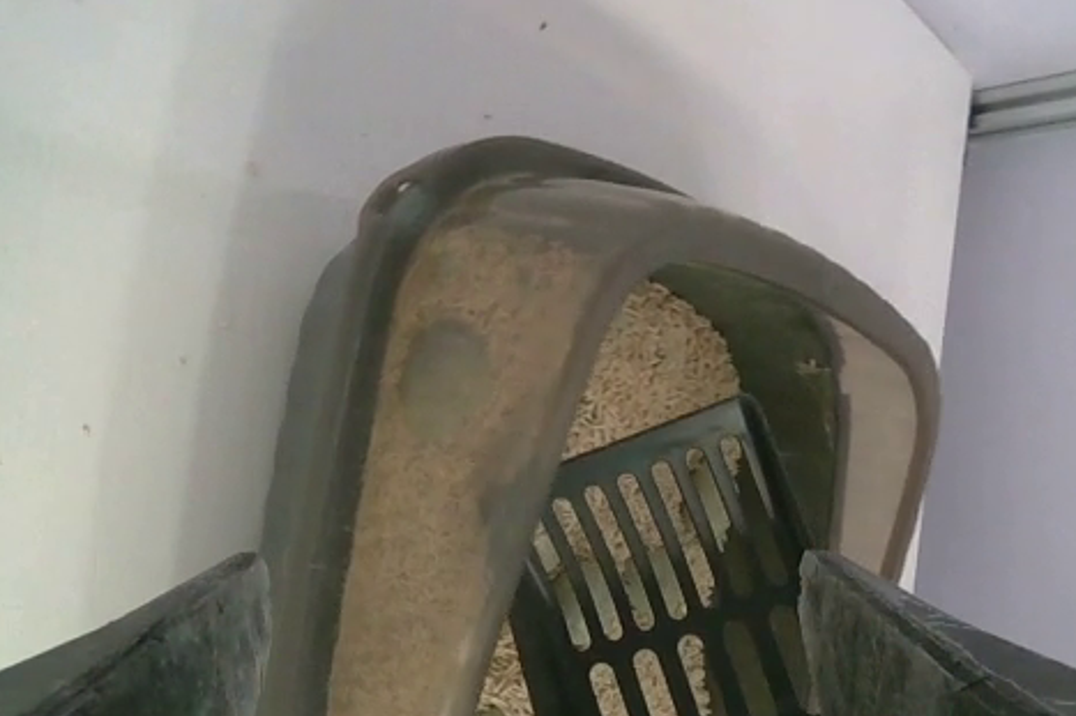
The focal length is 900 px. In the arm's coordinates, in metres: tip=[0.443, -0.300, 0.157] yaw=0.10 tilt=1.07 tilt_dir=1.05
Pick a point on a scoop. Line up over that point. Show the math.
Scoop: at (667, 604)
Where the gripper would land: (167, 508)
Error right in the picture ≈ 0.113 m
Error up in the picture ≈ -0.033 m
Picture right, in the arm's axes = (cos(yaw), sin(yaw)) = (cos(0.10), sin(0.10)) = (0.995, 0.100)
Picture up, in the arm's axes = (-sin(yaw), cos(yaw)) = (-0.100, 0.995)
Move = error right × picture right + error up × picture up = 0.113 × (0.995, 0.100) + (-0.033) × (-0.100, 0.995) = (0.116, -0.022) m
Goal = tip + move = (0.443, -0.300) + (0.116, -0.022) = (0.559, -0.322) m
Distance to move = √(0.116² + (-0.022)²) = 0.118 m
Lined up to begin with (within 0.02 m)? 0.118 ≥ 0.02, so no
